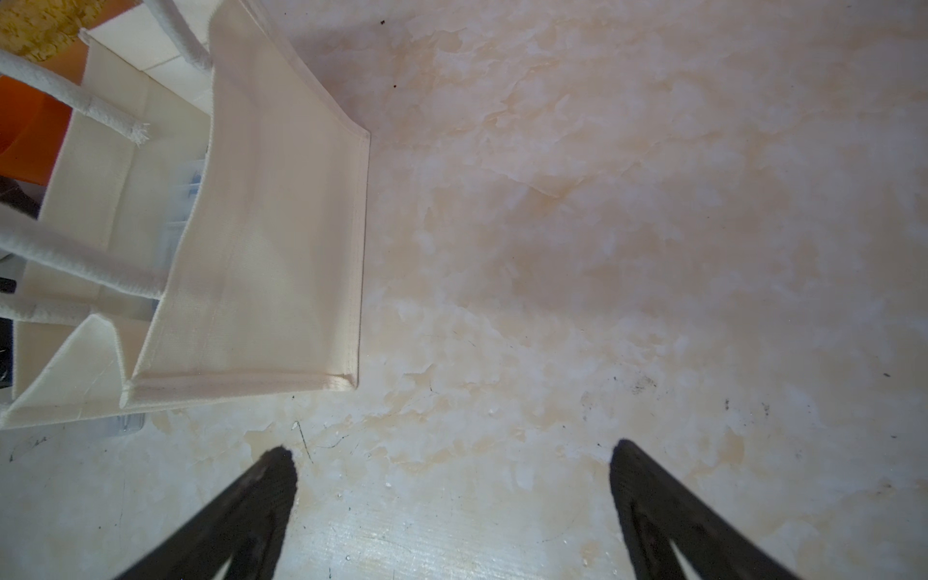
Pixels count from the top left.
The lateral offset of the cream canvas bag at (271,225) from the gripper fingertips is 12 cm left.
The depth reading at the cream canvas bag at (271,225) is 21 cm.
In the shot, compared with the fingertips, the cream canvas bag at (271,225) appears higher.
